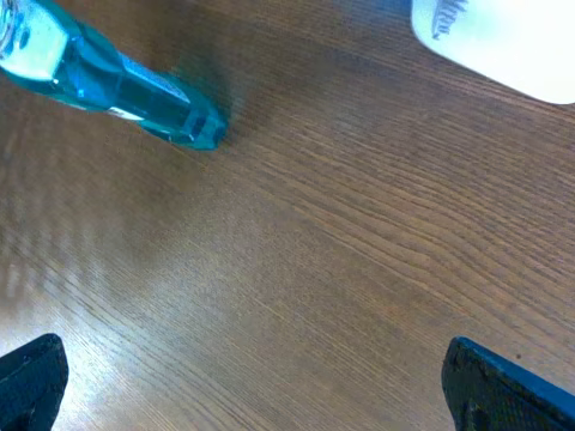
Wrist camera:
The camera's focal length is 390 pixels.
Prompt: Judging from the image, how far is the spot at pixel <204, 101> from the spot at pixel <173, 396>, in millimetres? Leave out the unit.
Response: 215

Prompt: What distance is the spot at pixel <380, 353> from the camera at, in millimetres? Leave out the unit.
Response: 231

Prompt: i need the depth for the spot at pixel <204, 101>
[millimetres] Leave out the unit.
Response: 264

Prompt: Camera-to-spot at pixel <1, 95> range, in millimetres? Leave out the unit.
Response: 370

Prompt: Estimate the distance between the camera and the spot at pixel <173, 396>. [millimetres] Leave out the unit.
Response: 280

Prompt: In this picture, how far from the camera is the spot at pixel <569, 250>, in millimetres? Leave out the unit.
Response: 203

